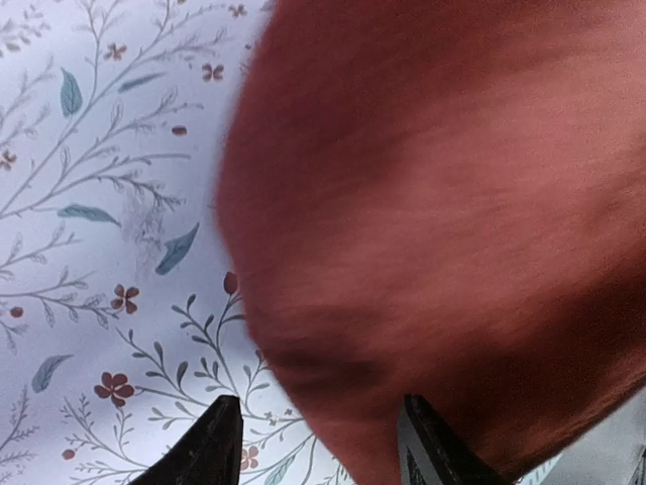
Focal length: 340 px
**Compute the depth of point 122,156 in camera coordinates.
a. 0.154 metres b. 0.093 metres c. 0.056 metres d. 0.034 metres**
a. 0.154 metres

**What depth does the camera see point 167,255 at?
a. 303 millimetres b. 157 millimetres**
b. 157 millimetres

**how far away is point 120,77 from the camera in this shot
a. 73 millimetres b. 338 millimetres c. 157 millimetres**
c. 157 millimetres

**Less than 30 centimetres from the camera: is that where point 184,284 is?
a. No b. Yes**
b. Yes

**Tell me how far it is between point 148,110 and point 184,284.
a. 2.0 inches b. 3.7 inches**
b. 3.7 inches

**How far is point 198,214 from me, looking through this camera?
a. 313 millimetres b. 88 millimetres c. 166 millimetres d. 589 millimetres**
c. 166 millimetres

